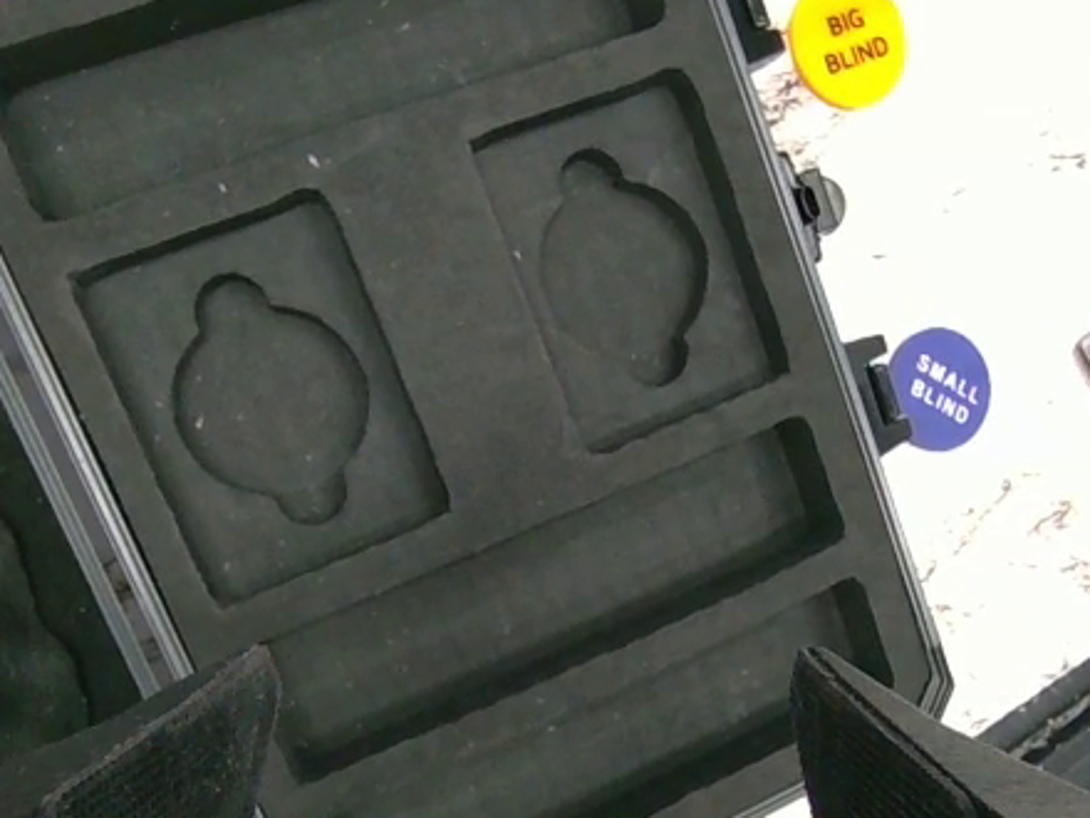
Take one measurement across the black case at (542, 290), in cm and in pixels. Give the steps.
Real size ≈ 22.7 cm
Edge pixels: (46, 488), (821, 179)
Apparent size = √((821 − 46)² + (488 − 179)²) = 834 px
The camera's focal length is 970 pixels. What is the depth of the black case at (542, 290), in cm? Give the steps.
Depth = focal length × real size / apparent size = 970 × 22.7 / 834 = 26.4 cm
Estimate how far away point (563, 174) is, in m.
0.280
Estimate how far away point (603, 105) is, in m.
0.274
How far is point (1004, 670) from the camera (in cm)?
39.5
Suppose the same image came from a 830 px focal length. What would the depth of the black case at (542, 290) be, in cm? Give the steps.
Depth = focal length × real size / apparent size = 830 × 22.7 / 834 = 22.6 cm
